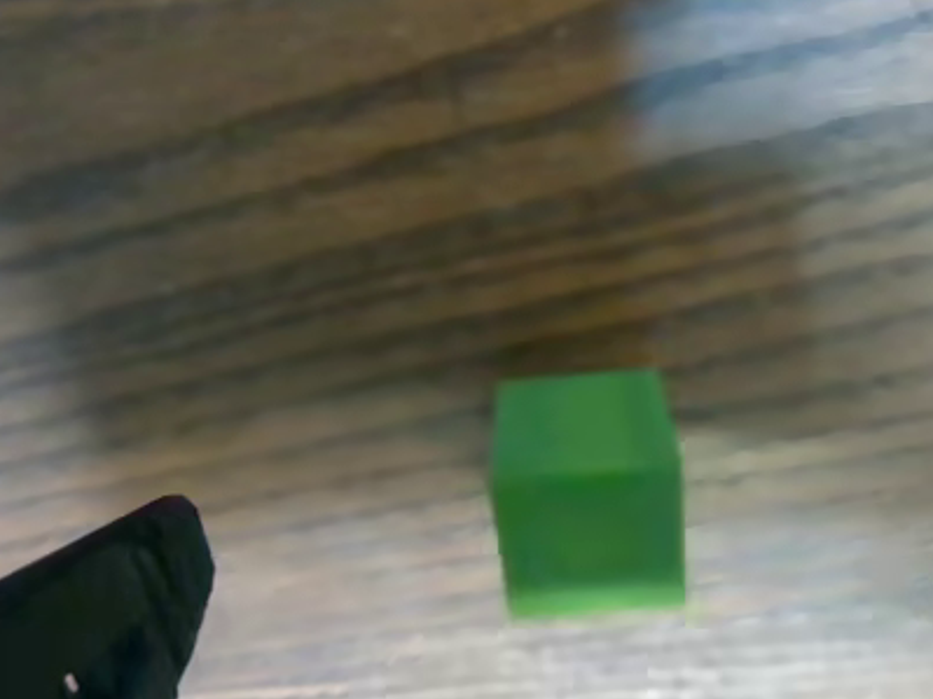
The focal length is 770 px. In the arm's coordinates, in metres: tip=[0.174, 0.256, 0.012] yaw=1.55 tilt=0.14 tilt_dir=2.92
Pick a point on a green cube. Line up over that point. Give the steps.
Green cube: at (585, 464)
Where the gripper would land: (571, 534)
Gap right in the picture ≈ 0.002 m
Gap up in the picture ≈ 0.009 m
Picture right, in the arm's axes = (cos(yaw), sin(yaw)) = (cos(1.55), sin(1.55)) = (0.021, 1.000)
Picture up, in the arm's axes = (-sin(yaw), cos(yaw)) = (-1.000, 0.021)
Move = gap right × picture right + gap up × picture up = 0.002 × (0.021, 1.000) + 0.009 × (-1.000, 0.021) = (-0.009, 0.002) m
Target = tip + move = (0.174, 0.256) + (-0.009, 0.002) = (0.165, 0.258) m
Distance to move = √((-0.009)² + 0.002²) = 0.009 m
Lined up before the move (within 0.02 m)? 0.009 < 0.02, so yes
